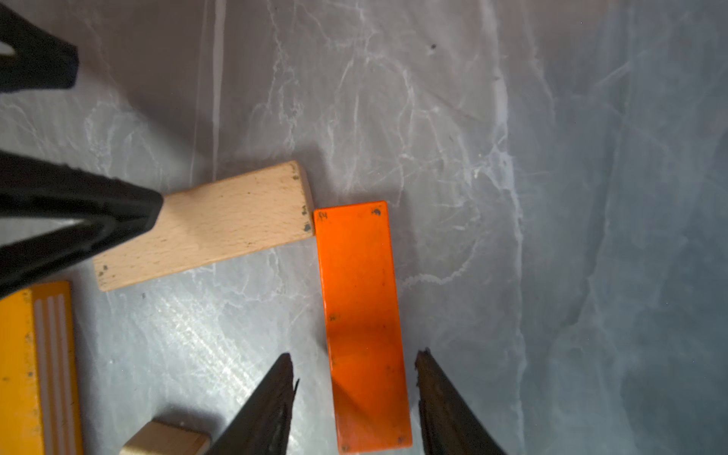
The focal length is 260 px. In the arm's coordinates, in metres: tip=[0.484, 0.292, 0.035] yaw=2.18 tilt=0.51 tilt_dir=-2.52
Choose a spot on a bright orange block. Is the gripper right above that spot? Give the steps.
Bright orange block: at (361, 315)
Going straight down, the gripper lands at: (358, 362)
Gap right in the image ≈ 0.002 m
Gap up in the image ≈ 0.017 m
Image right, in the arm's axes = (cos(yaw), sin(yaw)) = (cos(2.18), sin(2.18)) = (-0.572, 0.820)
Image up, in the arm's axes = (-sin(yaw), cos(yaw)) = (-0.820, -0.572)
Move = gap right · image right + gap up · image up = 0.002 · (-0.572, 0.820) + 0.017 · (-0.820, -0.572) = (-0.015, -0.008) m
Target = tip + move = (0.484, 0.292) + (-0.015, -0.008) = (0.469, 0.284) m
Distance to move = √((-0.015)² + (-0.008)²) = 0.017 m
Lined up (within 0.02 m)? 0.017 < 0.02, so yes
